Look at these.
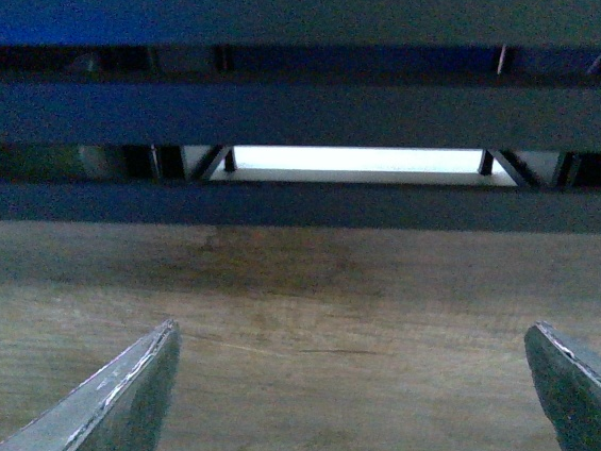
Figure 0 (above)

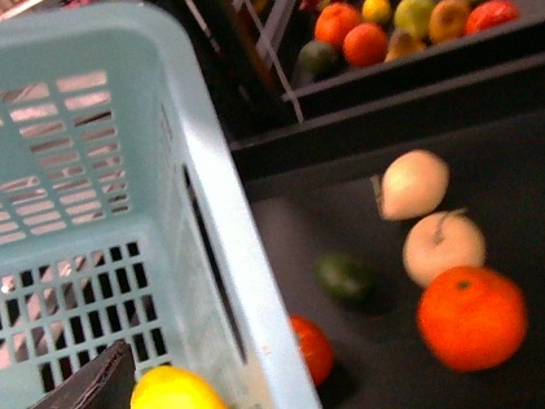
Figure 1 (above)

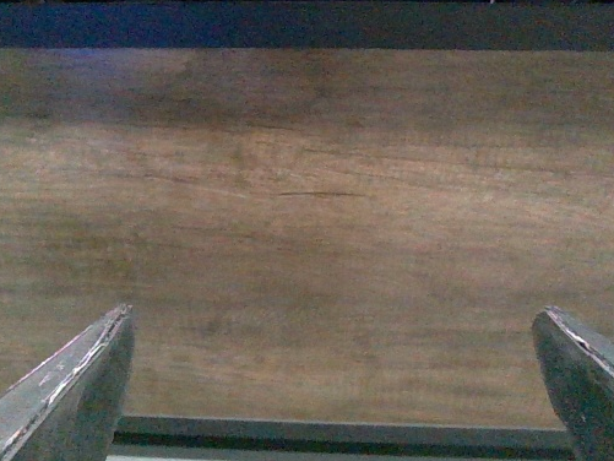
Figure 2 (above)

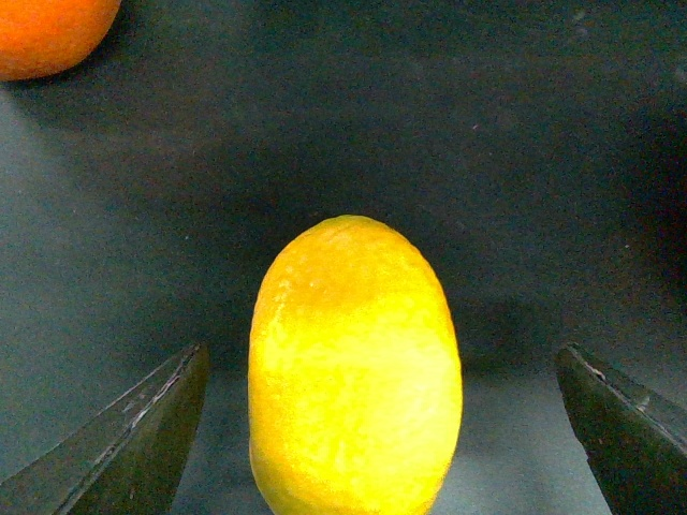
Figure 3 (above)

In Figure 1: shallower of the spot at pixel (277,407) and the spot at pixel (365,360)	The spot at pixel (277,407)
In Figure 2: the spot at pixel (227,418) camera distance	0.562 m
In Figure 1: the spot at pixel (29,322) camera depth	0.380 m
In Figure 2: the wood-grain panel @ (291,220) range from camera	0.415 m
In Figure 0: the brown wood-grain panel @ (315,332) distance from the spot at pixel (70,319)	0.152 m
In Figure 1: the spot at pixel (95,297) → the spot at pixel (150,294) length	0.046 m
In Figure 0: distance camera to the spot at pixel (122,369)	0.079 m
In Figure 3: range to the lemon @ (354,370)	0.083 m
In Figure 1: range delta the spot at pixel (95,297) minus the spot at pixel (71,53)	0.146 m
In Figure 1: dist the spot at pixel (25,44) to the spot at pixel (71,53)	0.020 m
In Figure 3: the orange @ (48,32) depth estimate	0.148 m
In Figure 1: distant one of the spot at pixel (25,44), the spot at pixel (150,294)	The spot at pixel (150,294)
